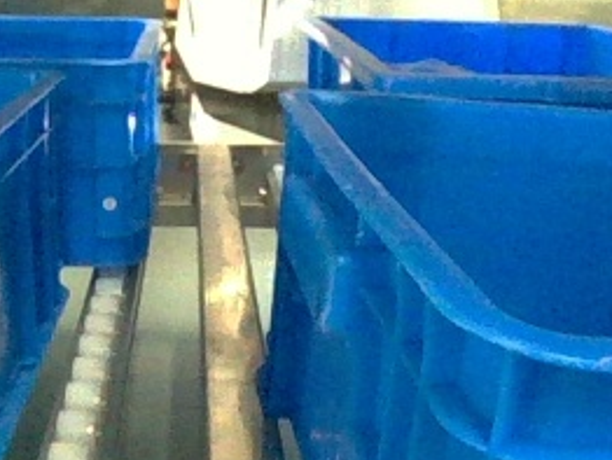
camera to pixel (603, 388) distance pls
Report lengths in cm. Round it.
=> 21 centimeters.
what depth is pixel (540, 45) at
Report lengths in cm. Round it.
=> 110 centimeters.
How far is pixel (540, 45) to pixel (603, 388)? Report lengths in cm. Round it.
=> 95 centimeters.
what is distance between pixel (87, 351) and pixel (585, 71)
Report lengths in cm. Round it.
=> 70 centimeters.
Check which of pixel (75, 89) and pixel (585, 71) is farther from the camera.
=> Pixel (585, 71).
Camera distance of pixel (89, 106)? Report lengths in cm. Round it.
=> 71 centimeters.
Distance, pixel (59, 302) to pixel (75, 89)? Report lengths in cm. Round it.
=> 16 centimeters.
